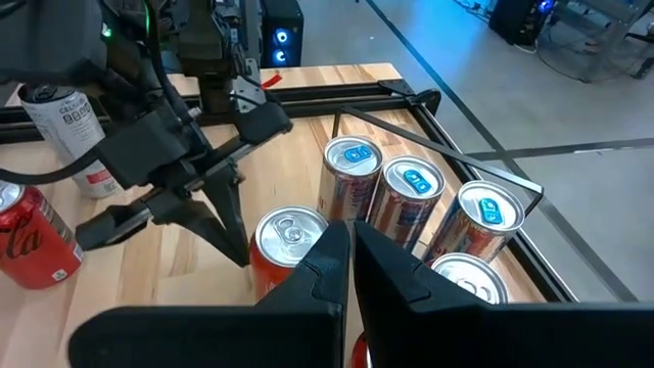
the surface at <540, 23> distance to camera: 2976 millimetres
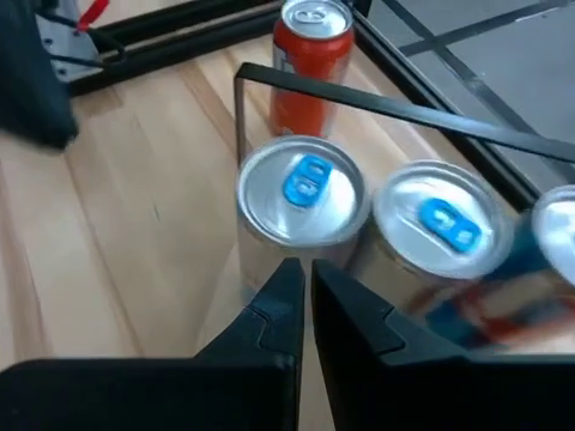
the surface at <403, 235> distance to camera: 147 millimetres
